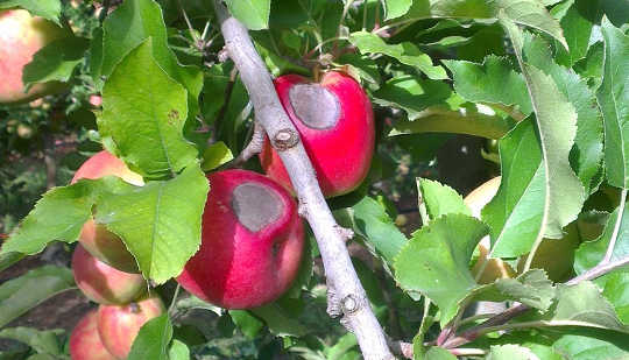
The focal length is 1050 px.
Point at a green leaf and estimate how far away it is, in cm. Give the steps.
Pixel: (552, 142)
Endpoints: (508, 19), (562, 235)
Span in pixels = sqrt((562 - 508)**2 + (235 - 19)**2) = 223 px
Real span ~ 11.5 cm
Depth = focal length * real span / span in pixels = 1050 * 11.5 / 223 = 54.1 cm
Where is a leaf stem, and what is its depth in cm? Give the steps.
Pixel: (616, 227)
Endpoints: (607, 261), (626, 189)
Span in pixels = sqrt((626 - 607)**2 + (261 - 189)**2) = 74 px
Real span ~ 4.0 cm
Depth = focal length * real span / span in pixels = 1050 * 4.0 / 74 = 56.8 cm
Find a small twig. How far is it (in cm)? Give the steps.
Pixel: (249, 147)
Endpoints: (234, 167), (263, 128)
Span in pixels = sqrt((263 - 234)**2 + (167 - 128)**2) = 49 px
Real span ~ 2.8 cm
Depth = focal length * real span / span in pixels = 1050 * 2.8 / 49 = 60.0 cm
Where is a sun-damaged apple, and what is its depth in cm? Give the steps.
Pixel: (245, 242)
Endpoints: (228, 308), (261, 175)
Span in pixels = sqrt((261 - 228)**2 + (308 - 175)**2) = 137 px
Real span ~ 7.6 cm
Depth = focal length * real span / span in pixels = 1050 * 7.6 / 137 = 58.2 cm
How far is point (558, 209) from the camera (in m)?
0.56
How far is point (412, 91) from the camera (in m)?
0.65
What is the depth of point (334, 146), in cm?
61.1
